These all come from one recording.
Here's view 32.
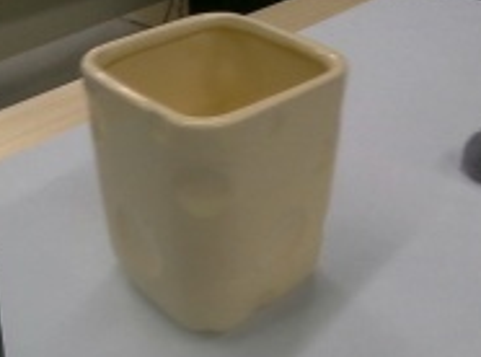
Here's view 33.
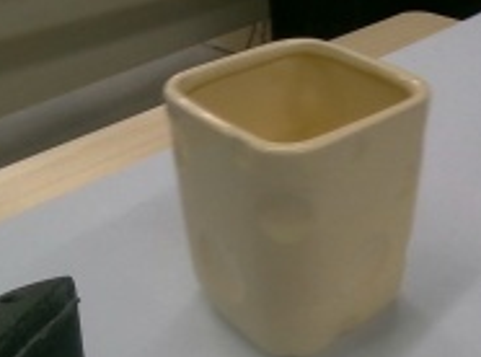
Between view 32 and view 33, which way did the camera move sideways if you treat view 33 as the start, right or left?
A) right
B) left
A)
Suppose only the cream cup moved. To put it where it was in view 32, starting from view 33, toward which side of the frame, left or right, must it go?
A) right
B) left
B)
